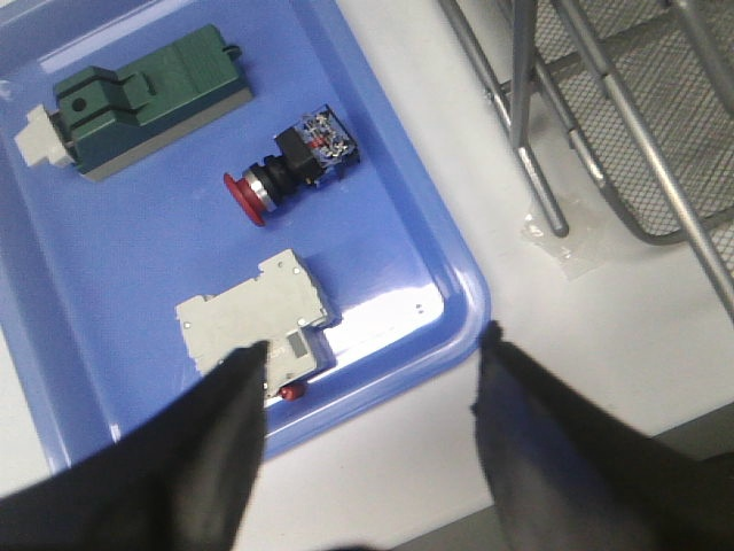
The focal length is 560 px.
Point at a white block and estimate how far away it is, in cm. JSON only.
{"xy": [258, 327], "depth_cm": 30.6}
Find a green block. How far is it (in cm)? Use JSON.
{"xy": [139, 103], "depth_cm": 34.0}
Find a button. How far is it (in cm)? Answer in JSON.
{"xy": [293, 167], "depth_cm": 32.5}
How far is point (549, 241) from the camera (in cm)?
33.3
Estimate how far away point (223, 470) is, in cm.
9.1
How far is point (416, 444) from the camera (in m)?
0.32
